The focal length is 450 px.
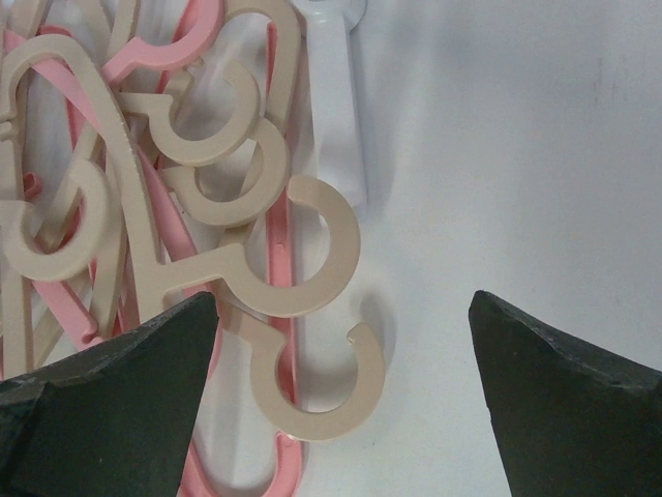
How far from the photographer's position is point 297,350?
0.903 ft

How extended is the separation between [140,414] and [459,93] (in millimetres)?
281

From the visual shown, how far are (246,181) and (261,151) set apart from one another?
0.022 meters

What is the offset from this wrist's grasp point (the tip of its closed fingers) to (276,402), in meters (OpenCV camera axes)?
(-0.035, 0.070, 0.104)

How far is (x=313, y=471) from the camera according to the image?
25.8 centimetres

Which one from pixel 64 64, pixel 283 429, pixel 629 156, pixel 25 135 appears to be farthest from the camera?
pixel 25 135

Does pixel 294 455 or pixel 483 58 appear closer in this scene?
pixel 294 455

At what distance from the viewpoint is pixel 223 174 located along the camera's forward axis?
0.311m

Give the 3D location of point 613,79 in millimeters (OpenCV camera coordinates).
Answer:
(187, -112, 285)

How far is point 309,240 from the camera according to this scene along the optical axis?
0.291 meters

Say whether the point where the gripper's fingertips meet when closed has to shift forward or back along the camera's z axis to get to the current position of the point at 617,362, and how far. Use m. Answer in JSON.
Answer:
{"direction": "back", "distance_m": 0.064}

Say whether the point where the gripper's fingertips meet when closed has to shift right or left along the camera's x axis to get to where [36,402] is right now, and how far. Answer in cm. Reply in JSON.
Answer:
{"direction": "left", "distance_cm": 4.6}

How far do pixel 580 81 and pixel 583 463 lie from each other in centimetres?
28.6

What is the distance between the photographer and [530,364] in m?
0.099

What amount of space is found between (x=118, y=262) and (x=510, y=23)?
307 millimetres

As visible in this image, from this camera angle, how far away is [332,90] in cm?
29.9

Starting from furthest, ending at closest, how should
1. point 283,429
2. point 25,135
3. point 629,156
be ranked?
point 25,135
point 629,156
point 283,429

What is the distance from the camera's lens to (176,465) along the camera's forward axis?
0.376 feet

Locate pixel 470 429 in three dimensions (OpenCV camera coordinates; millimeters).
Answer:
(79, 103, 250)

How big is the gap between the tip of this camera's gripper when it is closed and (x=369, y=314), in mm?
130

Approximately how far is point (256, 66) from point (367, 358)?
0.741ft

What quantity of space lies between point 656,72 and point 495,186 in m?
0.132

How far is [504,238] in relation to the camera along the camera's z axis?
0.894 feet

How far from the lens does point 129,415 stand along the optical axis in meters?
0.090

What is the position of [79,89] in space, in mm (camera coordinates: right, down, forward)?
(-177, -112, 318)

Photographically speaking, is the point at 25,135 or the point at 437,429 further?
the point at 25,135

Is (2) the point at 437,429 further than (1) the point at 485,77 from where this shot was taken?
No
